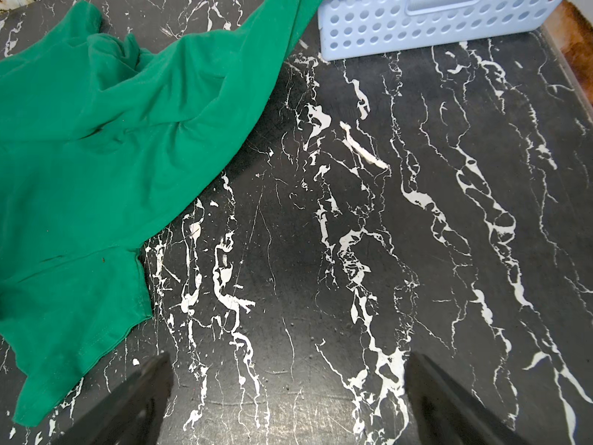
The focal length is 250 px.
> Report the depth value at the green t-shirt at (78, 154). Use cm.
About 32.4 cm.
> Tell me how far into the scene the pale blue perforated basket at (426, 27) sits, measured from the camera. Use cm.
About 27.4 cm.
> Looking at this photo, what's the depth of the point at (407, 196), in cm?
About 26.3 cm.
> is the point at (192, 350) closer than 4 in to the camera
No.
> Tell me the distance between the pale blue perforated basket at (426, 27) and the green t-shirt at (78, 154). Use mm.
About 447 mm.
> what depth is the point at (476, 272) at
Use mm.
About 238 mm.
